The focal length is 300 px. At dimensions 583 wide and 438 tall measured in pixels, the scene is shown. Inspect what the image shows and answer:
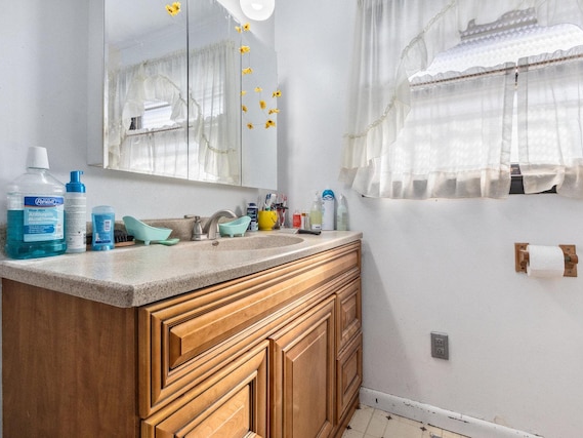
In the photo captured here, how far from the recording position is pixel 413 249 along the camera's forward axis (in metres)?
1.39

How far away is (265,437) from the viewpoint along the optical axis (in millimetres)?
739

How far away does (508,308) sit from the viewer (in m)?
1.22

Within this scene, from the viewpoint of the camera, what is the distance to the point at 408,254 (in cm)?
140

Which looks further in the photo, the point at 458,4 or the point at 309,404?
the point at 458,4

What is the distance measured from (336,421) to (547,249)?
103 cm

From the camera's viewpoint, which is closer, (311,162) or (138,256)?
(138,256)

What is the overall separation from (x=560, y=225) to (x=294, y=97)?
4.48ft

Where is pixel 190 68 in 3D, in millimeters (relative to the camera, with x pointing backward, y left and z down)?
(-1153, 386, -575)

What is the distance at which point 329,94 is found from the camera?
5.23 ft

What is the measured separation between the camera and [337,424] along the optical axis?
1177mm

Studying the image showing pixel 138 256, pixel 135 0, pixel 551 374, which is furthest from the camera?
pixel 551 374

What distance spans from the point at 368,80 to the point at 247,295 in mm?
1169

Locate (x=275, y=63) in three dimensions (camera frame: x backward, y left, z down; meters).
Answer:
(-1.68, 0.09, -0.87)

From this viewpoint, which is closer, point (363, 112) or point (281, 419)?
point (281, 419)

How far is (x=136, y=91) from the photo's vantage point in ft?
3.19

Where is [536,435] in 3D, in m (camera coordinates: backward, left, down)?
(-1.18, -0.99, 0.87)

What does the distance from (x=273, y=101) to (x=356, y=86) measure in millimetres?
475

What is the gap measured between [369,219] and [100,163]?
113 centimetres

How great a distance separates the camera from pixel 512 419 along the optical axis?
1220 millimetres

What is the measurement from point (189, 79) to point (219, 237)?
62 centimetres

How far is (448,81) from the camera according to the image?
49.3 inches

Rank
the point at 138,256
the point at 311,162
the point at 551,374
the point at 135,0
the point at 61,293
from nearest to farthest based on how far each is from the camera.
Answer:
the point at 61,293
the point at 138,256
the point at 135,0
the point at 551,374
the point at 311,162
